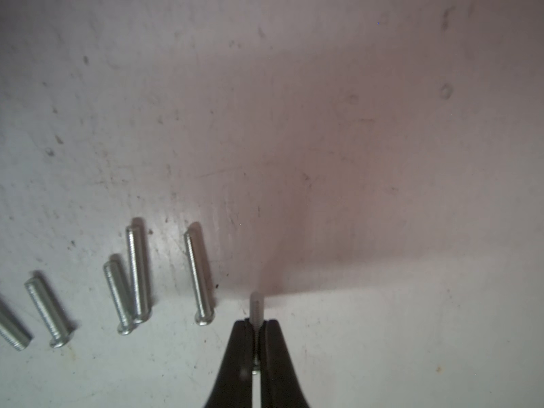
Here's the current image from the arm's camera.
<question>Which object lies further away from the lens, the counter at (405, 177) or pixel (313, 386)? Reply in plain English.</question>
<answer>Pixel (313, 386) is more distant.</answer>
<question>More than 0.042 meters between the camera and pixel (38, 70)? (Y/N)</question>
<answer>Y</answer>
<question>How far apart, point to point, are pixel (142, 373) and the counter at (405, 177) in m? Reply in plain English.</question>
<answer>Best guess: 0.166 meters.</answer>
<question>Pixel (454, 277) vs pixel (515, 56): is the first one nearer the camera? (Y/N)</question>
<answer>N</answer>
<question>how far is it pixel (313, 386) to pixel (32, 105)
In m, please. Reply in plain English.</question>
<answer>About 0.185 meters apart.</answer>
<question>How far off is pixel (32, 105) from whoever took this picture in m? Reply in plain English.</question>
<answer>It's about 0.076 meters away.</answer>
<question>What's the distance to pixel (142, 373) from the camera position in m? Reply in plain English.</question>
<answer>Approximately 0.127 meters.</answer>
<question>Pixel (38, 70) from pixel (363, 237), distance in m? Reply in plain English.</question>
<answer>Somewhere around 0.137 meters.</answer>
